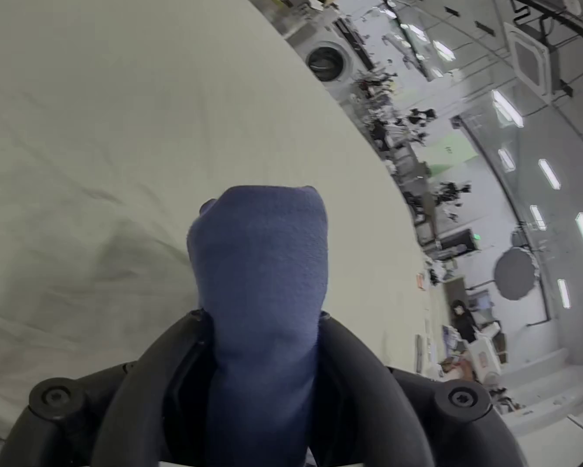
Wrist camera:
Q1. I want to know how far the point at 58,100 is from the camera. Roughly is fine. Reply in plain English.
A1. Close to 0.14 metres.

Q2. Please report the distance between the lens and the point at 406,116. Roughly is fine. Reply in plain English.
A2. 4.71 metres from the camera.

Q3. How far back from the lens is the point at 359,280? Roughly is fine. Reply in plain English.
A3. I'd estimate 0.59 metres.

Q4. farther from camera: the point at 151,13 or the point at 93,248? Reply in plain English.
A4. The point at 151,13 is the farther one.

